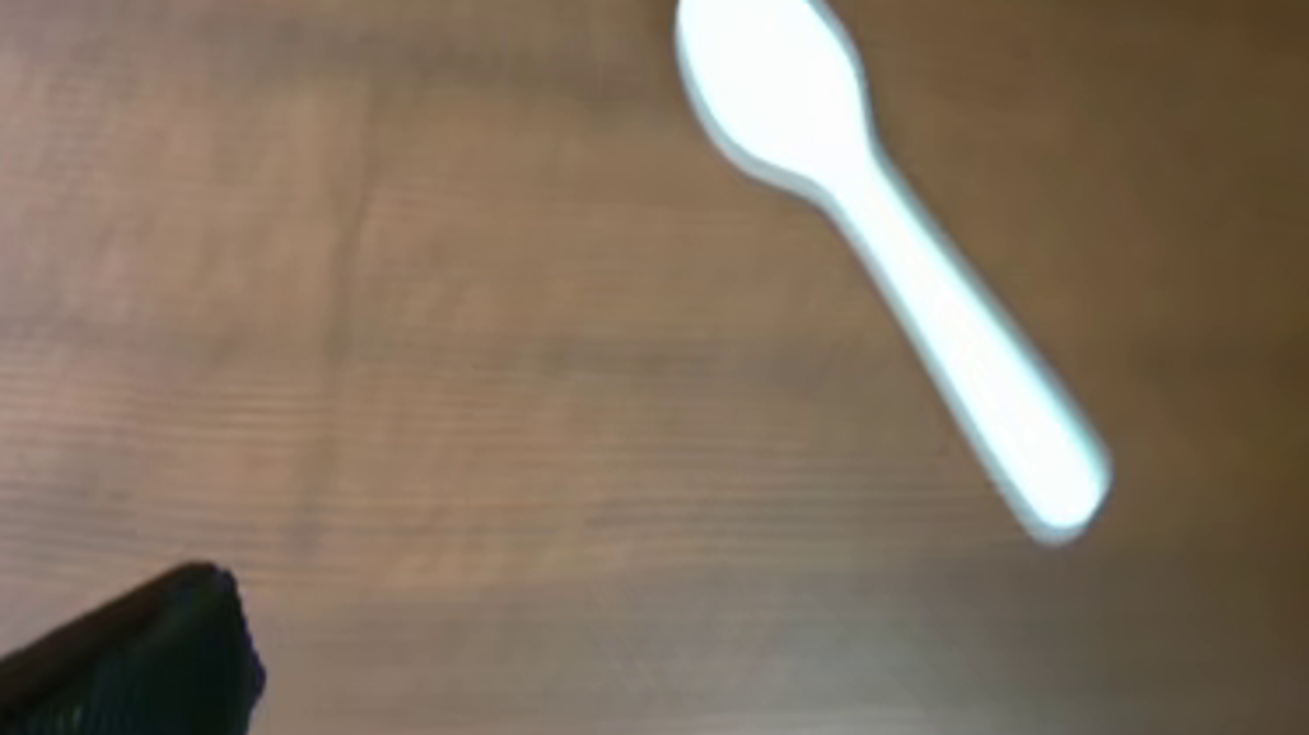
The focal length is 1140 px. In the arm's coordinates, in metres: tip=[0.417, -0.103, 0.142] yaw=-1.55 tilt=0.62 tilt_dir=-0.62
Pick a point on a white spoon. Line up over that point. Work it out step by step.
White spoon: pixel (764, 54)
Spot straight below the gripper: (512, 416)
Error right in the image ≈ 0.051 m
Error up in the image ≈ 0.077 m
Image right, in the arm's axes = (cos(yaw), sin(yaw)) = (cos(-1.55), sin(-1.55)) = (0.021, -1.000)
Image up, in the arm's axes = (-sin(yaw), cos(yaw)) = (1.000, 0.021)
Move = error right × image right + error up × image up = 0.051 × (0.021, -1.000) + 0.077 × (1.000, 0.021) = (0.078, -0.049) m
New position = tip + move = (0.417, -0.103) + (0.078, -0.049) = (0.495, -0.152) m
Length of the move = √(0.078² + (-0.049)²) = 0.092 m
Already lined up (within 0.02 m)? 0.092 ≥ 0.02, so no
